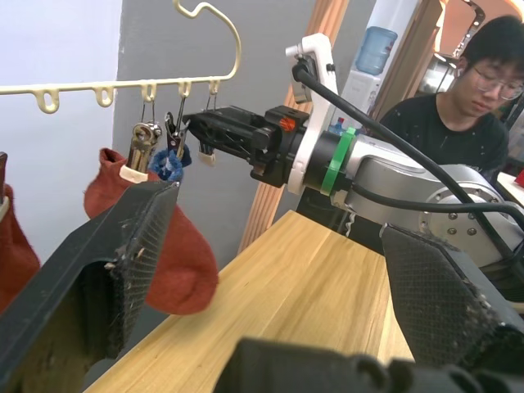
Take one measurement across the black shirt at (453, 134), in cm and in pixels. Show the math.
Actual size ≈ 35.1 cm
Endpoints: (388, 112), (507, 153)
Apparent size = √((507 - 388)² + (153 - 112)²) = 126 px
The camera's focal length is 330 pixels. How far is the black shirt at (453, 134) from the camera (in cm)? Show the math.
Depth = focal length × actual size / apparent size = 330 × 35.1 / 126 = 91.9 cm
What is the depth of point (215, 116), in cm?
25.2
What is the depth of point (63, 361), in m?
0.059
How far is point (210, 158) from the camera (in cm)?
27.4
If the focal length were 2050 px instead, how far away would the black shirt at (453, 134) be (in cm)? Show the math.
Depth = focal length × actual size / apparent size = 2050 × 35.1 / 126 = 571.1 cm
